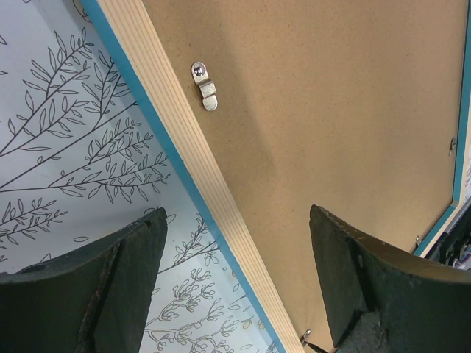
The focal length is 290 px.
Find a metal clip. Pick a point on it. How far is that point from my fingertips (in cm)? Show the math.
Where the fingertips would meet: at (235, 215), depth ≈ 14.9 cm
Metal clip: at (207, 86), depth ≈ 13.4 cm
Forward = object depth - fingertip depth = 13.4 - 14.9 = -1.5 cm
Right of the fingertips ≈ -1.3 cm
Down from the fingertips ≈ -6.2 cm
Total distance = √(forward² + right² + down²) = √((-1.5)² + (-1.3)² + (-6.2)²) = 6.5 cm
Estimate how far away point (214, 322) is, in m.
0.199
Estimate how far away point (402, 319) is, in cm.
6.5
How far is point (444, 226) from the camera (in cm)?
38.8
